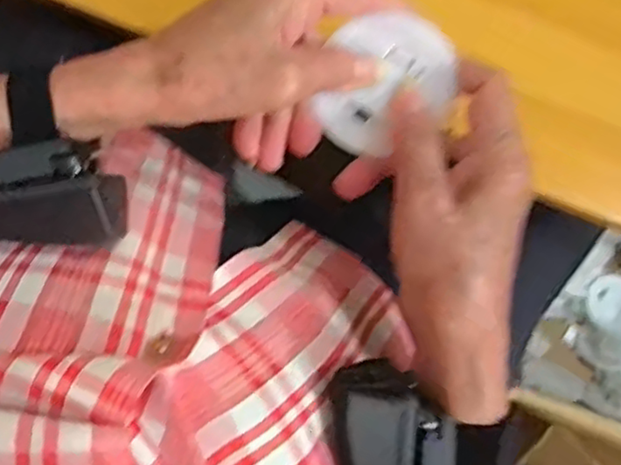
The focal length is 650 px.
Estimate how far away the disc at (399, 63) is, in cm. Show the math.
Endpoints: (311, 98), (454, 98)
Actual size ≈ 6.9 cm
Size in the image = 454 - 311 = 143 px
Distance = focal length · actual size / size in the image = 650 · 6.9 / 143 = 31.4 cm
